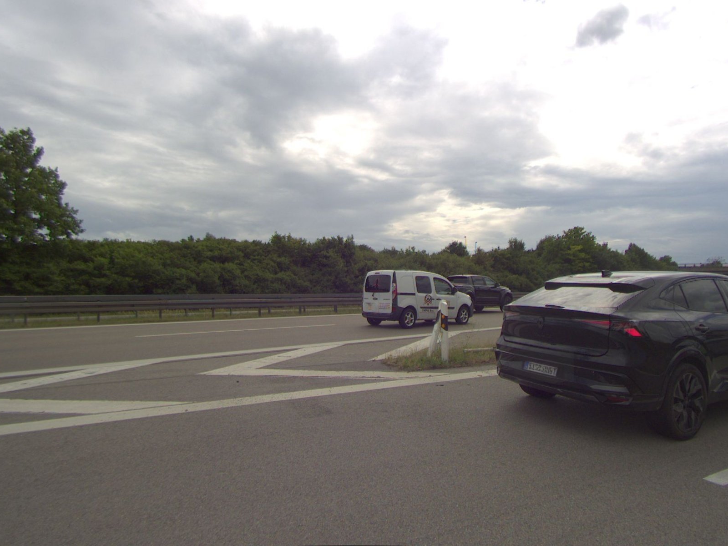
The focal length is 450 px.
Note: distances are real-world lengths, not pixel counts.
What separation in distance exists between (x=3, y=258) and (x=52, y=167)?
733 centimetres

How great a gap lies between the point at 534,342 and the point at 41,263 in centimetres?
3469

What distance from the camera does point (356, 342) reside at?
32.8ft

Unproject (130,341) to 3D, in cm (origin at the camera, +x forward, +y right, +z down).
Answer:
(953, -501, 142)

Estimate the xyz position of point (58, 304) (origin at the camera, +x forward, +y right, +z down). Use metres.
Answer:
(14.09, -9.71, 0.96)

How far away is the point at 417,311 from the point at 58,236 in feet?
96.8

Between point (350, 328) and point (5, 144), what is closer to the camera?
point (350, 328)

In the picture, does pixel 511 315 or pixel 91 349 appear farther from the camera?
pixel 91 349

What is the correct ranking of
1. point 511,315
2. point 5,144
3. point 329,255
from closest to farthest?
point 511,315, point 5,144, point 329,255

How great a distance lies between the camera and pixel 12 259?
1165 inches

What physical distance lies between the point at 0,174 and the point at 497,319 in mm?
37419

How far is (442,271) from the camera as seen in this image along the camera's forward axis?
58.1m

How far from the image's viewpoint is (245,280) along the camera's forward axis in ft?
122

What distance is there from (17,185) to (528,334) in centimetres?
3802

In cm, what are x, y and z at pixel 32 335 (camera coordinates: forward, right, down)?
(1028, -771, 140)

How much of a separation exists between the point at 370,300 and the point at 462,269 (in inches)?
1821

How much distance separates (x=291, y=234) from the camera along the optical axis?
47.4m

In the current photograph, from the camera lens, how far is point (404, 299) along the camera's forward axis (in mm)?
13898

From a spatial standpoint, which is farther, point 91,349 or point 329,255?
point 329,255

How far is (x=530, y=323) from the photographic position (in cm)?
377

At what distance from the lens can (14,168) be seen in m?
29.2

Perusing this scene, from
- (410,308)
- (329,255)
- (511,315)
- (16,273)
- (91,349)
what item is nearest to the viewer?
(511,315)

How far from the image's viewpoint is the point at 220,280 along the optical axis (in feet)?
120
